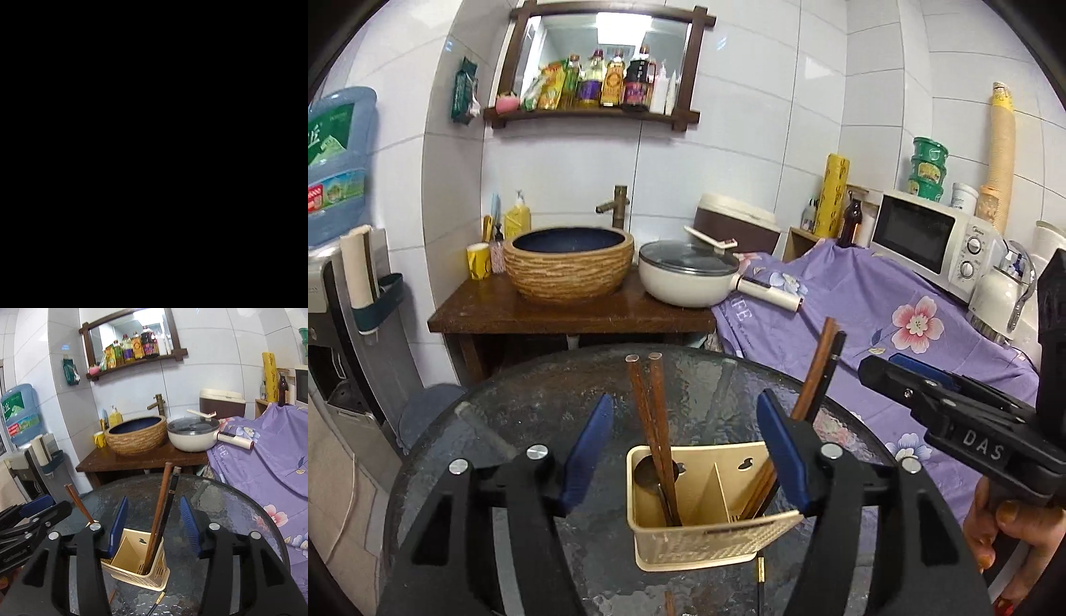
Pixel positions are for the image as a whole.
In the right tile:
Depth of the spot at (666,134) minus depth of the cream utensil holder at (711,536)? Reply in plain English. 740 mm more distance.
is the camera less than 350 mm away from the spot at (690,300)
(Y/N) N.
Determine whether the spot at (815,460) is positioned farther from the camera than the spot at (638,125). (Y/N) N.
